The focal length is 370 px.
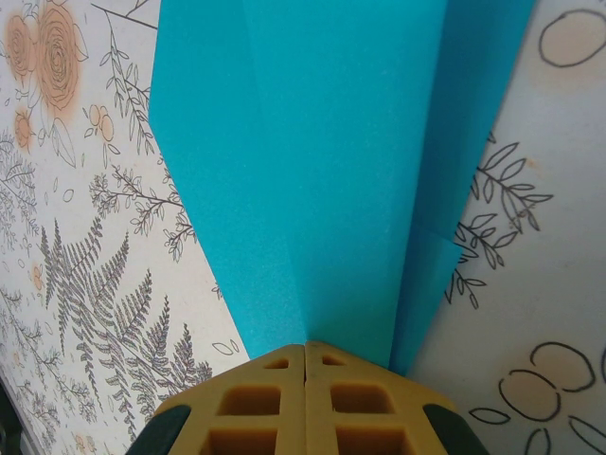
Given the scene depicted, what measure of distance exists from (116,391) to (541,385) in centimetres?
17.1

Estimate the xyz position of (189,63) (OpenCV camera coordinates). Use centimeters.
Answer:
(-3.3, -4.7, 10.6)

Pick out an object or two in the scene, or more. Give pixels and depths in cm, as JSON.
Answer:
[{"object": "paper", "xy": [312, 142], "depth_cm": 8.4}]

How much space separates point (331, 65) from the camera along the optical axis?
3.06 inches

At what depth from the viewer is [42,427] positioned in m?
0.25

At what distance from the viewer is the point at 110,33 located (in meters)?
0.13

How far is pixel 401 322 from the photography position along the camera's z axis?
80 millimetres

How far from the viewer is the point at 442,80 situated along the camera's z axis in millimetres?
67

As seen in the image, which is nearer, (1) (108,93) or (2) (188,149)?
(2) (188,149)

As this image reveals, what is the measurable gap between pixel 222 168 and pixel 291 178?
0.03m

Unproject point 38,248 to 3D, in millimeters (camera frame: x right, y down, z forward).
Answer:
(-145, 12, 202)

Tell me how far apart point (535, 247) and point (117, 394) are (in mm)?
179

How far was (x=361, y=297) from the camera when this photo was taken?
0.08m

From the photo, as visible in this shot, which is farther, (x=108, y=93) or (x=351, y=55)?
(x=108, y=93)

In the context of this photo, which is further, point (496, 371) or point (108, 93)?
point (108, 93)

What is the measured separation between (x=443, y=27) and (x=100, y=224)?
14.4 centimetres

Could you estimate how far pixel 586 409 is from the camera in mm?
61

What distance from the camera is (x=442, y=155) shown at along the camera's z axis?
6.9 cm
